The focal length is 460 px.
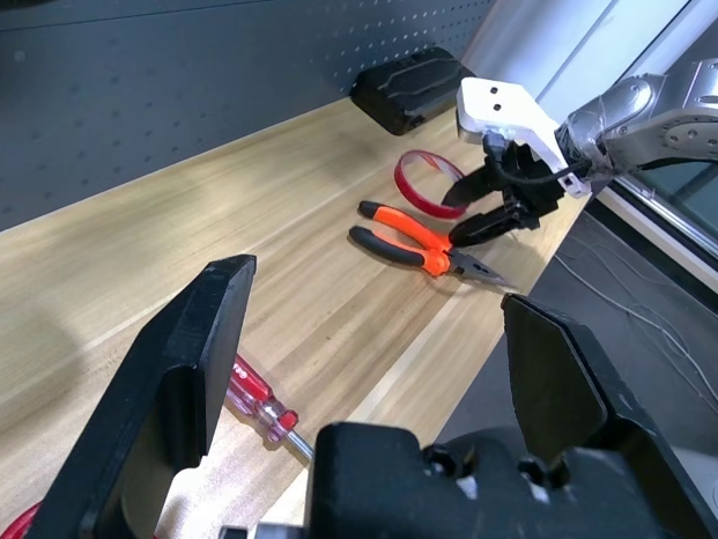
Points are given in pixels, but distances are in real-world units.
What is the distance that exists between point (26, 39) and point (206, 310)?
0.207 m

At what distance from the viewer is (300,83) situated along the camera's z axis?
41.8 cm

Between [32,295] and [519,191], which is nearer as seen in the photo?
[32,295]

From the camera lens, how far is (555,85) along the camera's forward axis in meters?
0.858

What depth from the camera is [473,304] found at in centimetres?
40.1

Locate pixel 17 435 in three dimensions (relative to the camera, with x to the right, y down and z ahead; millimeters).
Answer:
(-177, 86, 234)

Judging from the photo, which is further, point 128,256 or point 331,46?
point 331,46

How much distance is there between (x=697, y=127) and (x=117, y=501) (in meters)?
0.351

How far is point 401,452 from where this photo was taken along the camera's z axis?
61mm

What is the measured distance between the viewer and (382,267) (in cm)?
39.1

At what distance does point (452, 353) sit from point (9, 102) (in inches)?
12.45

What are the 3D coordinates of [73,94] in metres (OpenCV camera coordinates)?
(-0.155, -0.095, 0.244)

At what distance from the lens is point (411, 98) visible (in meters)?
0.516

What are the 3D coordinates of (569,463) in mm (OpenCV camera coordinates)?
(30, 27, 65)

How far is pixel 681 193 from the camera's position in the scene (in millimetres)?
1936

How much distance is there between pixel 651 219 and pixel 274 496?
2114mm

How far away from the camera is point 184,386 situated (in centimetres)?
7.9

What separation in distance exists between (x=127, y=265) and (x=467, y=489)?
0.313m

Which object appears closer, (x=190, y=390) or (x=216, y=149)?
(x=190, y=390)

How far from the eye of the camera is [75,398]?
253 mm

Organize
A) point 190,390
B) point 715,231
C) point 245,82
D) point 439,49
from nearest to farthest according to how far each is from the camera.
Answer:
point 190,390 → point 245,82 → point 439,49 → point 715,231

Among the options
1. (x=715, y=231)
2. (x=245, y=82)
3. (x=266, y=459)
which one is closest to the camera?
(x=266, y=459)

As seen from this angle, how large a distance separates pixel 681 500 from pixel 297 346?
266mm
